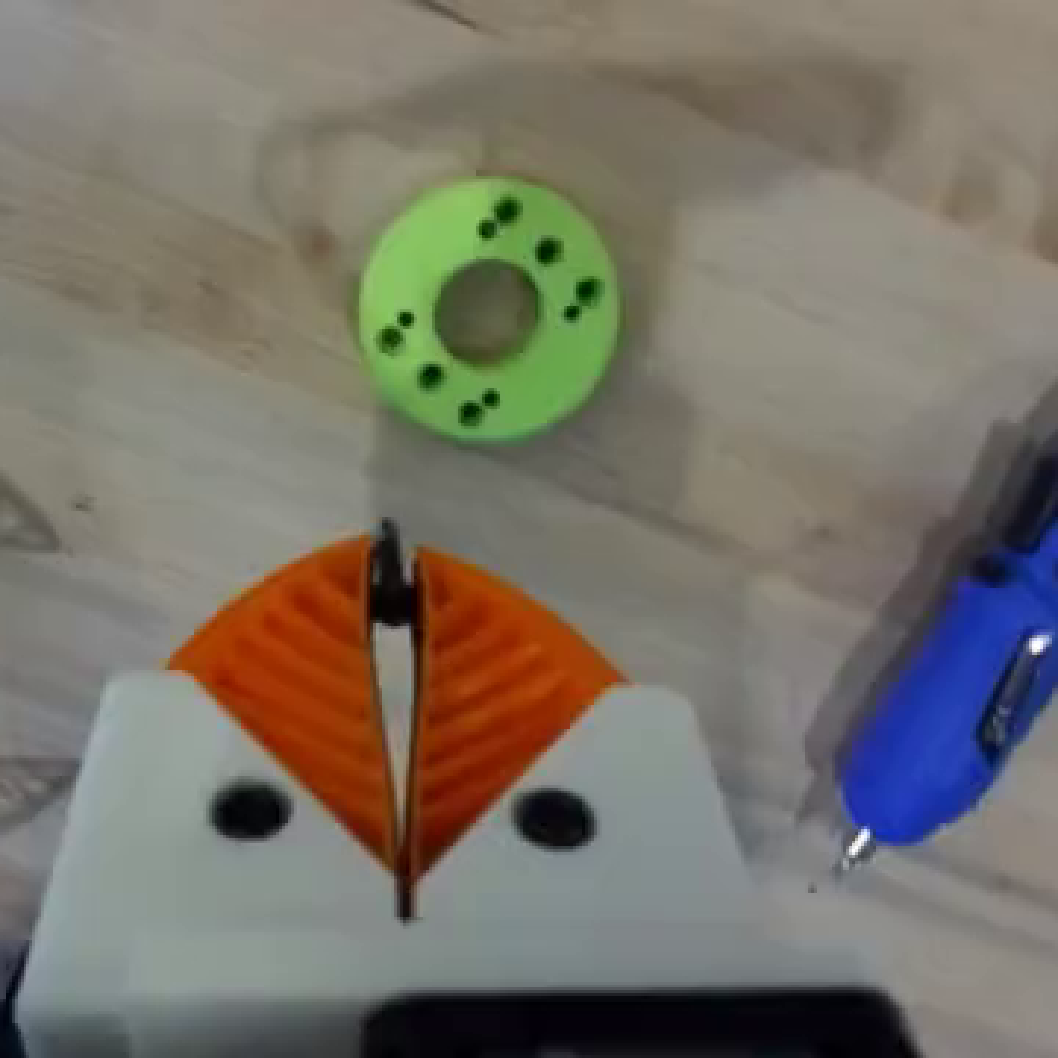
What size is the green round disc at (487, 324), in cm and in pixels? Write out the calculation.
Physical span: about 8.7 cm
Endpoints: (487, 180), (487, 439)
Span in pixels = 439 - 180 = 259 px
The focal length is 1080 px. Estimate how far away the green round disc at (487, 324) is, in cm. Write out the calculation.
Depth = focal length * physical span / span in pixels = 1080 * 8.7 / 259 = 36.3 cm
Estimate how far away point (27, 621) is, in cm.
43.3
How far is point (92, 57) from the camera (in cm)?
35.9
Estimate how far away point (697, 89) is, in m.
0.357
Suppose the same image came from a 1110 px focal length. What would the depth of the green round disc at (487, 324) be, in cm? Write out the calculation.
Depth = focal length * physical span / span in pixels = 1110 * 8.7 / 259 = 37.3 cm
